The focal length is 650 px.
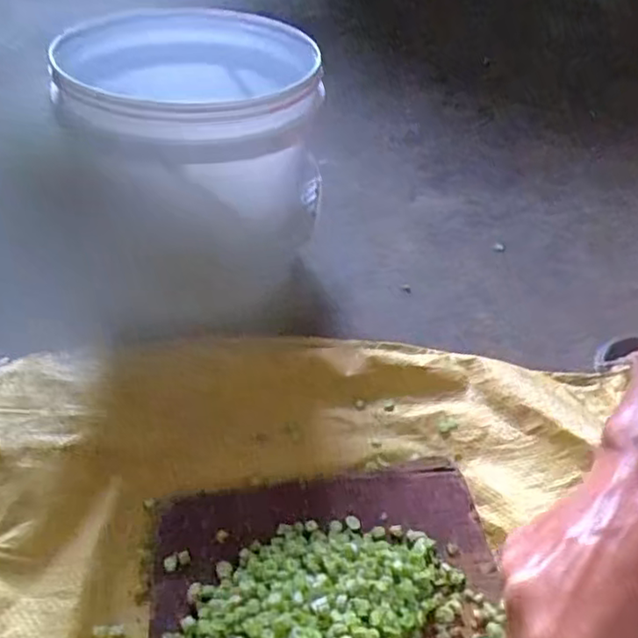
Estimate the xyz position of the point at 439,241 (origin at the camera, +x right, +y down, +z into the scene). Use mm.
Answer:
(130, -83, 699)

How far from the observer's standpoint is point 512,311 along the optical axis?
2.041ft

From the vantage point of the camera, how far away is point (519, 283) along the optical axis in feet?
2.153

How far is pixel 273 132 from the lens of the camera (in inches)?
19.44

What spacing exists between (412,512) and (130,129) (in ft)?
1.082

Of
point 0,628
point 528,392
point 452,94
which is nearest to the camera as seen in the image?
point 0,628

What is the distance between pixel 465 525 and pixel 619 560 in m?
0.193

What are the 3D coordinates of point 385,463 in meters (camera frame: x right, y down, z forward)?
(0.049, 0.106, 0.473)

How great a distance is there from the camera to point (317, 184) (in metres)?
0.640

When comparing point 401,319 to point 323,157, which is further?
point 323,157

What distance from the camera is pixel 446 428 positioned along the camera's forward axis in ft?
1.624

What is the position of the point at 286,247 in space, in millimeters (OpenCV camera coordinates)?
(-30, -66, 600)

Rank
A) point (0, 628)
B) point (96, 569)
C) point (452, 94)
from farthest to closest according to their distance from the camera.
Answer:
point (452, 94)
point (96, 569)
point (0, 628)

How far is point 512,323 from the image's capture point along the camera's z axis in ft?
2.006

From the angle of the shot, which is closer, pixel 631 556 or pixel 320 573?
pixel 631 556

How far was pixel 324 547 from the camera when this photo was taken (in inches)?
15.64

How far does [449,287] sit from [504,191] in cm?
23.2

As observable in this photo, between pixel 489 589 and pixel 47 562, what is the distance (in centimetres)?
26.4

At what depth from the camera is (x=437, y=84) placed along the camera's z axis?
882 mm

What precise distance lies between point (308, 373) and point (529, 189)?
0.450 metres

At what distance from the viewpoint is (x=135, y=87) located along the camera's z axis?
2.052 ft

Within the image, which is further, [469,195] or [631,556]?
[469,195]

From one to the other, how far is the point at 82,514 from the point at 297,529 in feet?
0.439
